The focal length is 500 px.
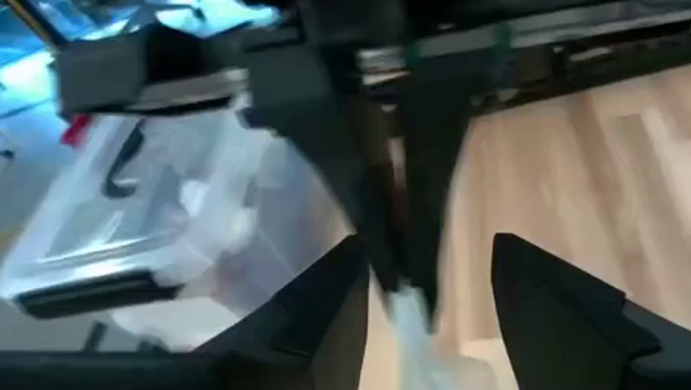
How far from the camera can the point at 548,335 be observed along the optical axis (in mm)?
76

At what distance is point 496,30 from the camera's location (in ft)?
0.423

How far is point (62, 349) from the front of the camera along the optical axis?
178.5cm

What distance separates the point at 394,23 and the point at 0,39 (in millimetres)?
4410

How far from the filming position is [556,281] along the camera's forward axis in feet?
0.257

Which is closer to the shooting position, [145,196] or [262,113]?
[262,113]

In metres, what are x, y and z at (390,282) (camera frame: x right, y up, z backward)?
(0.014, -0.028, -0.158)

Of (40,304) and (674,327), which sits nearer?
(674,327)

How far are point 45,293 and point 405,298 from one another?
0.273 meters

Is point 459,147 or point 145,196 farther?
point 145,196

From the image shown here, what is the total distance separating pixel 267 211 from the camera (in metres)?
0.383

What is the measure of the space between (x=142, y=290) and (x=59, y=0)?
360.0 cm

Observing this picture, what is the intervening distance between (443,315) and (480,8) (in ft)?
0.907

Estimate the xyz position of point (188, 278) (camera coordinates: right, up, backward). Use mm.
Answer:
(-93, -49, -303)

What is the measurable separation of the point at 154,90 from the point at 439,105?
8.7 centimetres

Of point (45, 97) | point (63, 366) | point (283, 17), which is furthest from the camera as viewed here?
point (45, 97)

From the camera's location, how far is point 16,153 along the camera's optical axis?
3.042m

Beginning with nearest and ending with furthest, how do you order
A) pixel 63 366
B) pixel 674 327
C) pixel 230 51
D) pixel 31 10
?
pixel 63 366, pixel 674 327, pixel 230 51, pixel 31 10

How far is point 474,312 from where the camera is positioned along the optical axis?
0.363 metres

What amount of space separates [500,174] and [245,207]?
22.2cm

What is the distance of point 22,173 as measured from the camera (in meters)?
2.819

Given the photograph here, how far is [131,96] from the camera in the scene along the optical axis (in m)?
0.148

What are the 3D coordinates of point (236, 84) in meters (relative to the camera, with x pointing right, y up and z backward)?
(-0.035, 0.036, -0.164)
